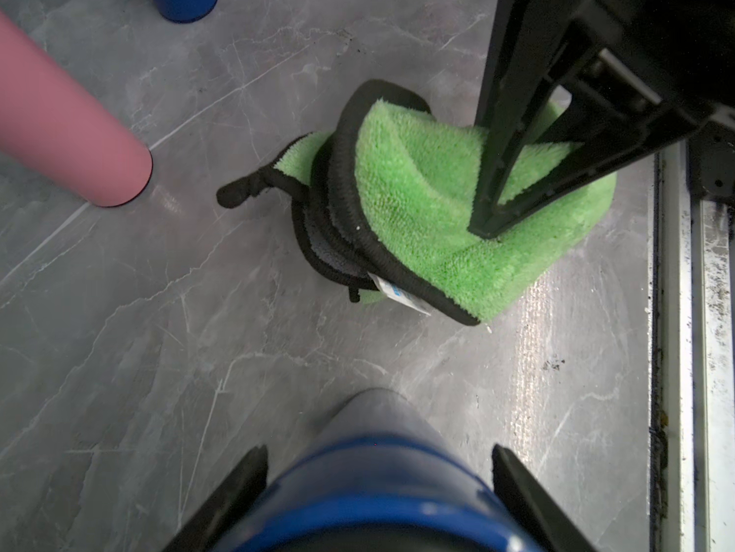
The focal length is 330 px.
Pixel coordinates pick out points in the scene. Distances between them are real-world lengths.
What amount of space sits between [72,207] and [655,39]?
1.297 ft

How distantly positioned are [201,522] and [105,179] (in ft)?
0.93

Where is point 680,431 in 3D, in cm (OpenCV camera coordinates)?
(22.9, 10.7, 22.8)

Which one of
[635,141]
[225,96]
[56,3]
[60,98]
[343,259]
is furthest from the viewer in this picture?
[56,3]

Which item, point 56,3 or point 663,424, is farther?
point 56,3

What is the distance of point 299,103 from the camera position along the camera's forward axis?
1.024 ft

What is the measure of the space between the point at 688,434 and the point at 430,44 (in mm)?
374

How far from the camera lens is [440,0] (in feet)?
1.08

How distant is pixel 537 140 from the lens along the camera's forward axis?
0.14 m

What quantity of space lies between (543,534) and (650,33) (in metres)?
0.11

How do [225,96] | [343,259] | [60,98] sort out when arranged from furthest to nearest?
1. [225,96]
2. [60,98]
3. [343,259]

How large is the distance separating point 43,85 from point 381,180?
0.738ft

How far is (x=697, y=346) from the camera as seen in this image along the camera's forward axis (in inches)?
9.41

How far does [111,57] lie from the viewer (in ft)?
1.11

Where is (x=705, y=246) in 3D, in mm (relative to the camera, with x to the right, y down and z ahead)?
(275, -22, 252)

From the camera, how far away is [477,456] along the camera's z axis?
23.3 centimetres

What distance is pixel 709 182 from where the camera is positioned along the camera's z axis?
0.830ft

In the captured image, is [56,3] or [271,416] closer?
[271,416]

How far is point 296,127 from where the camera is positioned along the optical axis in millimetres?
306

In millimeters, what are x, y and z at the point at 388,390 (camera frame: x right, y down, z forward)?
(16, 80, 243)

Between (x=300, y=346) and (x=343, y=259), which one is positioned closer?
(x=343, y=259)

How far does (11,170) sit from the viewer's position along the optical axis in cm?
31.4
